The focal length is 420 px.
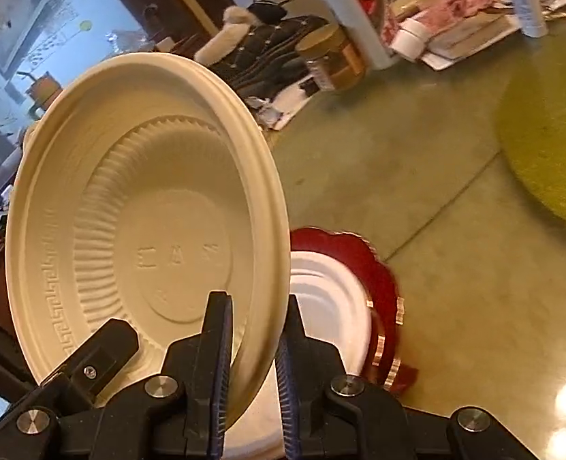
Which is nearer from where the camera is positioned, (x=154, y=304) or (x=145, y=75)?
(x=145, y=75)

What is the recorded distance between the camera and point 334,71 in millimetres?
535

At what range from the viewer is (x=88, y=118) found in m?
0.159

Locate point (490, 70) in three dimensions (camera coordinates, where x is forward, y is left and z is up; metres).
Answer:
(0.433, -0.254, 0.184)

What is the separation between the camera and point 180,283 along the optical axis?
0.567 feet

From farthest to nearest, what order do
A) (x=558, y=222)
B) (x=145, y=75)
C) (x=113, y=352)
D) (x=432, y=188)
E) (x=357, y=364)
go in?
1. (x=432, y=188)
2. (x=558, y=222)
3. (x=357, y=364)
4. (x=113, y=352)
5. (x=145, y=75)

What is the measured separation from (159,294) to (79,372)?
0.052 m

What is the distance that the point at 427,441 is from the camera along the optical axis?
0.073 m

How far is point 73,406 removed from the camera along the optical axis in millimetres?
130

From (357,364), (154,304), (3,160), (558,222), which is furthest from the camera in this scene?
(3,160)

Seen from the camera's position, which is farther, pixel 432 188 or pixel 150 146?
pixel 432 188

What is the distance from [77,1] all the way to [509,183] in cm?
162.7

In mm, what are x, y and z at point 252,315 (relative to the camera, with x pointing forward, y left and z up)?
(102, 7, -21)

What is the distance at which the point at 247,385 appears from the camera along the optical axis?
0.340 ft

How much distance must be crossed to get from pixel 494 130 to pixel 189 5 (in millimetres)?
1555

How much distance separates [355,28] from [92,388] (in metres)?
0.518

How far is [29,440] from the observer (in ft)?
0.198

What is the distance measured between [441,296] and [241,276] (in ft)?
0.649

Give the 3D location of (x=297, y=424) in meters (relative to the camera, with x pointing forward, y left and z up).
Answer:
(0.075, -0.003, -0.038)

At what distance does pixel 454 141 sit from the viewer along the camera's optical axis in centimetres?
39.9

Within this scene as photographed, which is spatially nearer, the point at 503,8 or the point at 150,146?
the point at 150,146

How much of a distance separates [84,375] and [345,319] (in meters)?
0.136

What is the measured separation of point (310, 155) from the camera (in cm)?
53.5
